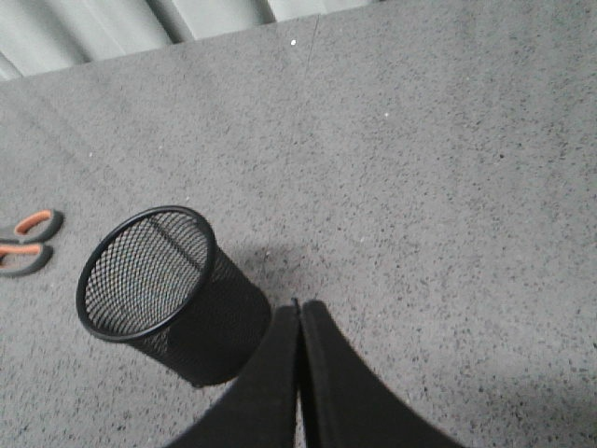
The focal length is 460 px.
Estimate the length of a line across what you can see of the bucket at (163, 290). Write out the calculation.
Real size ≈ 8.1 cm
Edges: (147, 355), (210, 228)
Apparent size = √((210 - 147)² + (355 - 228)²) = 142 px
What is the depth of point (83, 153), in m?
0.531
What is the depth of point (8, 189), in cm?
53.8
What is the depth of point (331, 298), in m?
0.321
